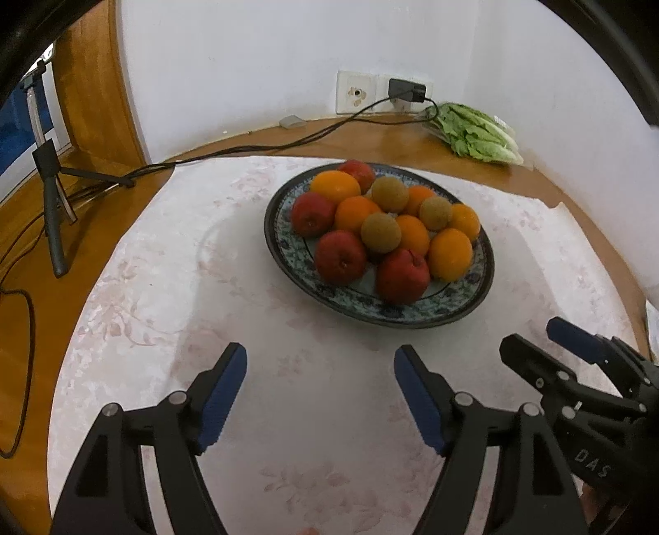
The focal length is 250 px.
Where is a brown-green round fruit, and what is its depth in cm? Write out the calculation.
Position in the image: (381, 231)
Endpoints: (380, 213), (380, 253)
Size in pixels = 253 - 213 = 40 px
Physical size ≈ 2.3 cm
Depth = focal length * physical size / size in pixels = 250 * 2.3 / 40 = 14.4 cm
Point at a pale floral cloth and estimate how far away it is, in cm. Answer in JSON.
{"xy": [321, 446], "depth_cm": 10.3}
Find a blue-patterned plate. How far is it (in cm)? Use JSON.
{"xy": [445, 303], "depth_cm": 14.5}
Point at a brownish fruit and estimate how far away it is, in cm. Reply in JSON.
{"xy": [435, 212], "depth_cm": 15.2}
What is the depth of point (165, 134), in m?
0.27
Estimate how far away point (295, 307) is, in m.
0.15
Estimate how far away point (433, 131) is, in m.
0.34
